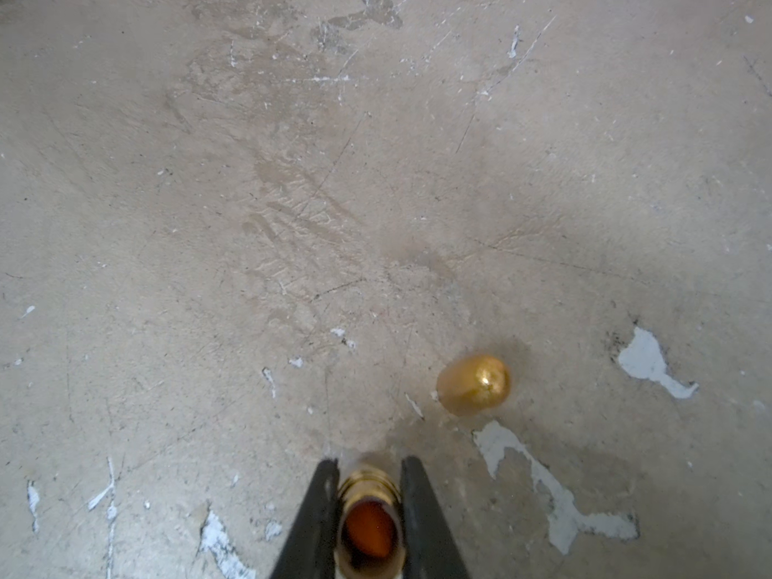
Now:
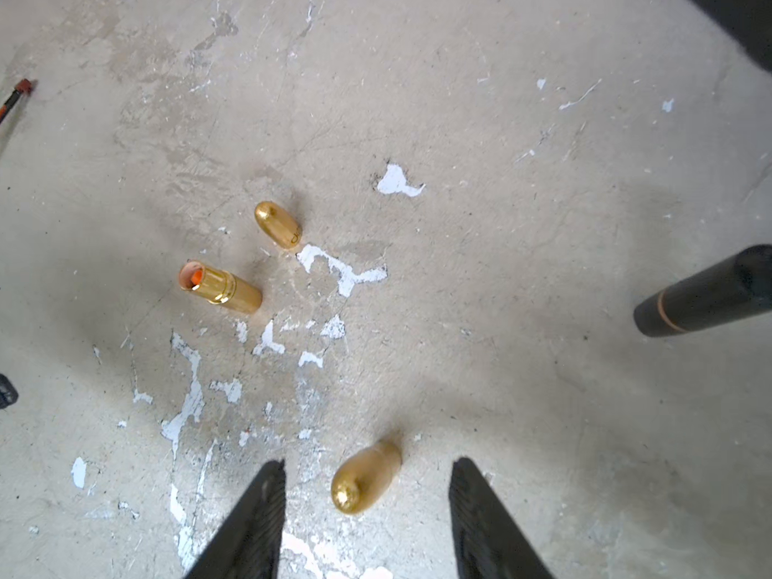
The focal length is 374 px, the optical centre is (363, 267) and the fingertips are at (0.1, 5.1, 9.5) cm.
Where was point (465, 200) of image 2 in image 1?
[764, 437]
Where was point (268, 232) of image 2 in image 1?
[464, 394]
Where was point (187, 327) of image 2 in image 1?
[240, 510]
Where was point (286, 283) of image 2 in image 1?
[450, 485]
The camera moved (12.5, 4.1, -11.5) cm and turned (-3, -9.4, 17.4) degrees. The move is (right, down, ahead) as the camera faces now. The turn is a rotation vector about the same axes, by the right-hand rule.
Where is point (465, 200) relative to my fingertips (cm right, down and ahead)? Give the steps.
Match in image 1: (764, 437)
Lens distortion: small
Corrected for the turn = (764, 437) rotated by (3, 9.4, -17.4) degrees = (958, 287)
Shift in x = 958 - 465 = 493 px
Pixels from centre = 958 - 363 = 595 px
Depth = (focal length * move right - pixels from centre * move ahead) / shift = (374 * 12.5 - 595 * (-11.5)) / 493 = (4675 - (-6842.5)) / 493 = 11517.5 / 493 = 23.4 cm
Right of the camera: about 6.3 cm
Down from the camera: about -3.9 cm
From the fingertips = (right, down, depth) - fingertips = (6.3, -3.9, 23.4) - (0.1, 5.1, 9.5) = (6.2, -9.0, 13.9) cm
Is that point where the fingertips would close? no
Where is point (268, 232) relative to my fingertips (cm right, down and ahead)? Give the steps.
Match in image 1: (464, 394)
Lens distortion: small
Corrected for the turn = (464, 394) rotated by (3, 9.4, -17.4) degrees = (564, 333)
Shift in x = 564 - 268 = 296 px
Pixels from centre = 564 - 363 = 201 px
Depth = (focal length * move right - pixels from centre * move ahead) / shift = (374 * 12.5 - 201 * (-11.5)) / 296 = (4675 - (-2311.5)) / 296 = 6986.5 / 296 = 23.6 cm
Right of the camera = (x - centre x) * depth / focal length = (268 - 363) * 23.6 / 374 = -6.0 cm
Down from the camera = (y - centre y) * depth / focal length = (232 - 267) * 23.6 / 374 = -2.2 cm
From the fingertips = (right, down, depth) - fingertips = (-6.0, -2.2, 23.6) - (0.1, 5.1, 9.5) = (-6.1, -7.3, 14.1) cm
Is that point where the fingertips would close? no
